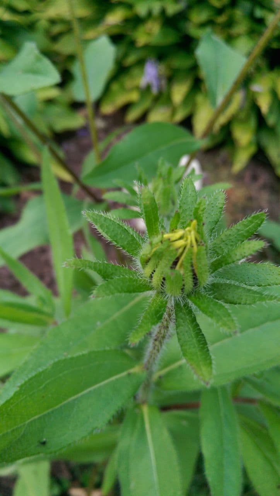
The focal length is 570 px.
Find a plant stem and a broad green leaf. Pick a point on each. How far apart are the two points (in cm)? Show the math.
Plant stem: pixel (154, 354), depth: about 22.5 cm
Broad green leaf: pixel (58, 231), depth: about 29.4 cm
Gap in the image plane: about 7.0 cm
Depth gap = 29.4 - 22.5 = 6.9 cm
Total distance = sqrt(gap in the image plane^2 + depth gap^2) = sqrt(7.0^2 + 6.9^2) = 9.8 cm
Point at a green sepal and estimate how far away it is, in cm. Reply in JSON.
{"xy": [193, 343], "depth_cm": 18.8}
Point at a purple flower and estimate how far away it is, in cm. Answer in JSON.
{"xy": [151, 76], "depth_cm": 64.4}
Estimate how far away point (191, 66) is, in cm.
66.3
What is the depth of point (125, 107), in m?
0.724
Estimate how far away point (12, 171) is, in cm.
63.9
